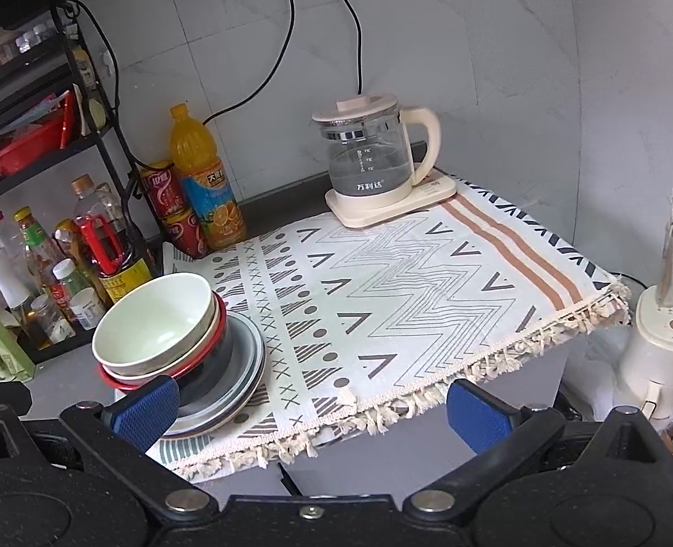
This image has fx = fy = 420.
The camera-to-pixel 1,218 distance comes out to 0.610 m.
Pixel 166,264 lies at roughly 0.674 m from the camera.
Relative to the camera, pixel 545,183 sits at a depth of 1.107 m.
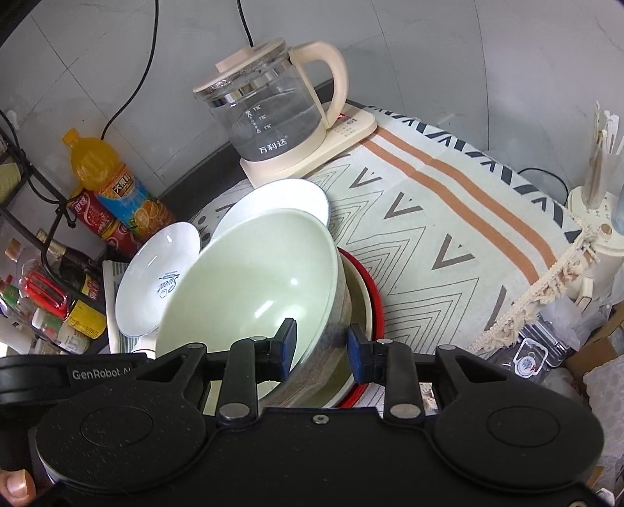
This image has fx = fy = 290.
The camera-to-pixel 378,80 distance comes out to 0.597 m.
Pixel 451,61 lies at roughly 0.635 m from the camera.
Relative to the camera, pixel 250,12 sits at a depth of 0.381 m.
